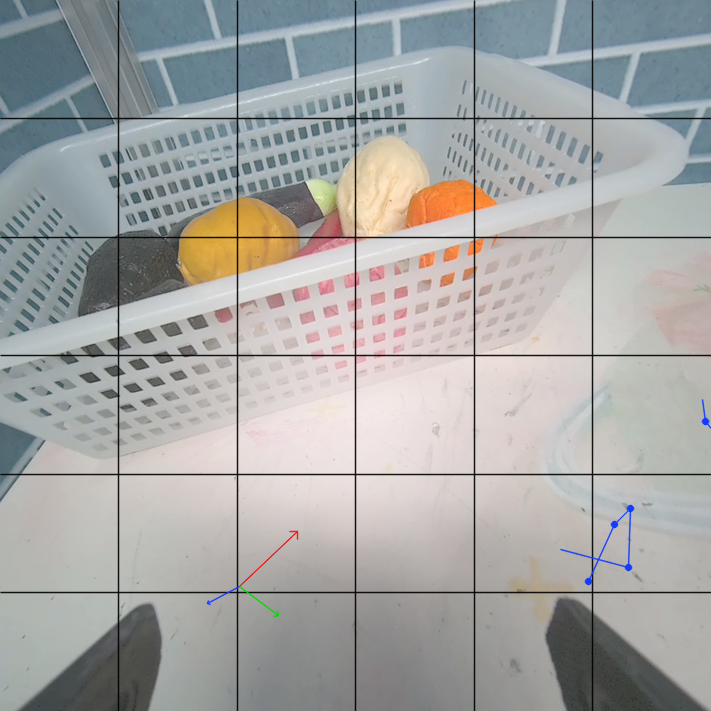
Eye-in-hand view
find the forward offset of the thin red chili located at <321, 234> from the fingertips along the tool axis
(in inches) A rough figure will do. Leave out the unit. 11
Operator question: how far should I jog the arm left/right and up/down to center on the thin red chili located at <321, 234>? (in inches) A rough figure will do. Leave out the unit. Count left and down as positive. (+1, -2)
